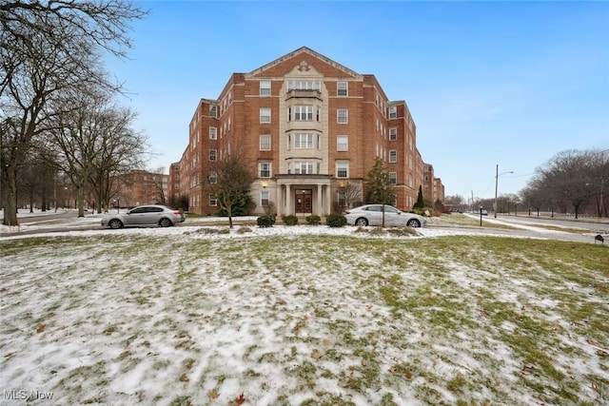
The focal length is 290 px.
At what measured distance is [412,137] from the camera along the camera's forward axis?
45.7m

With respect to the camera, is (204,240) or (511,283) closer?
(511,283)

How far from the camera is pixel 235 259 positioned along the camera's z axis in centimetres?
827

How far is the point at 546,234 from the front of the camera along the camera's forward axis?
16.3 m

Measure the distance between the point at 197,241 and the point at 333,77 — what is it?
86.1 ft

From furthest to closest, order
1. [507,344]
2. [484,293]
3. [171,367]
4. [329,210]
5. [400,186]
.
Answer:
1. [400,186]
2. [329,210]
3. [484,293]
4. [507,344]
5. [171,367]

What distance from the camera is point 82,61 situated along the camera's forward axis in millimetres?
8805

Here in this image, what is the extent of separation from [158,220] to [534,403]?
19158 millimetres

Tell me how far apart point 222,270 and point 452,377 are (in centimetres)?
536

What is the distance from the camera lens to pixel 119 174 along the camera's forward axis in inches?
1555

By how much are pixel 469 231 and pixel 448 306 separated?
13.0 m

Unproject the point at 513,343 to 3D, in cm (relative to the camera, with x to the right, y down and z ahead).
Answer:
(298, 201, 410)

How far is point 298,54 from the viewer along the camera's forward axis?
30875 mm

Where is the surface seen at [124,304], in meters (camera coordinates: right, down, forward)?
(-3.21, 1.81, 5.11)

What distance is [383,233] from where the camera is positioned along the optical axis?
13000 mm

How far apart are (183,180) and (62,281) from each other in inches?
2277

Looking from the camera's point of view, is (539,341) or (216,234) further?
(216,234)

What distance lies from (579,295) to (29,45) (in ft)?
46.3

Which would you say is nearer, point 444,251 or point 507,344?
point 507,344

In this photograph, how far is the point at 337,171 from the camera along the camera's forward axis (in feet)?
102

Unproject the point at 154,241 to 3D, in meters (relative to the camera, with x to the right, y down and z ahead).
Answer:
(-5.89, 1.53, 11.28)

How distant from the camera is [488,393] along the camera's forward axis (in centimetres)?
311

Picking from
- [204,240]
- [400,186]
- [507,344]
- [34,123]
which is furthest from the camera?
[400,186]
